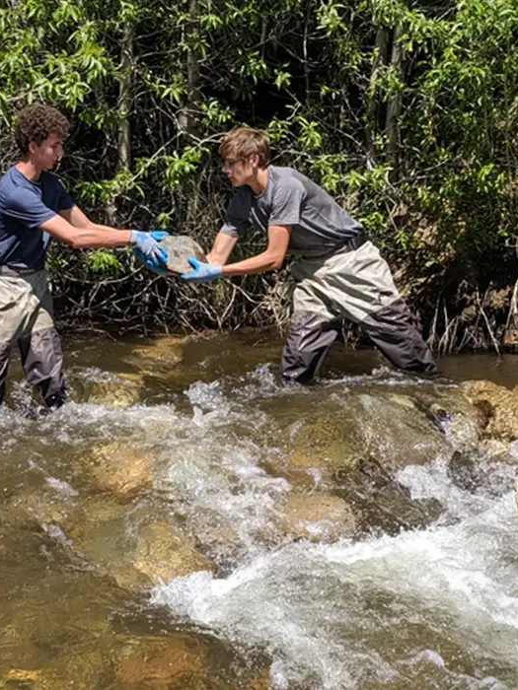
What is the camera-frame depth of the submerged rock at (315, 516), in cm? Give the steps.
Opposite edges: (274, 519), (358, 519)
True size parallel to the image plane ≈ 40.6 cm
Size in pixels = 358 − 274 = 84 px
Focal length ≈ 1080 px
Distance = focal length × true size / size in pixels = 1080 × 40.6 / 84 = 522.0 cm
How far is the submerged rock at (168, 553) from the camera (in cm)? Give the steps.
Opposite edges: (132, 564), (214, 564)
True size parallel to the image plane ≈ 36.2 cm
Size in pixels = 214 − 132 = 82 px
Distance = focal length × true size / size in pixels = 1080 × 36.2 / 82 = 476.8 cm
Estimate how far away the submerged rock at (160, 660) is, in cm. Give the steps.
Opposite edges: (115, 664), (206, 663)
True size parallel to the image plane ≈ 33.0 cm
Size in pixels = √((206 − 115)² + (664 − 663)²) = 91 px
Distance = focal length × true size / size in pixels = 1080 × 33.0 / 91 = 391.6 cm
